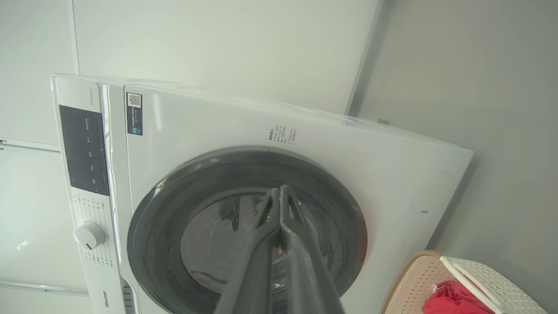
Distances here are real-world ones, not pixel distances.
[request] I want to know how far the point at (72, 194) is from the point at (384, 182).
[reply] 606 mm
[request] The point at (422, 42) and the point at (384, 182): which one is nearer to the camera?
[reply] the point at (384, 182)
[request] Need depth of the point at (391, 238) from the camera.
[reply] 524 mm
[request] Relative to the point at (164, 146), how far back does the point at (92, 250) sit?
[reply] 77 mm
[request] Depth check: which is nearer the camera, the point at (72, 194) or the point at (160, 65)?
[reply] the point at (72, 194)
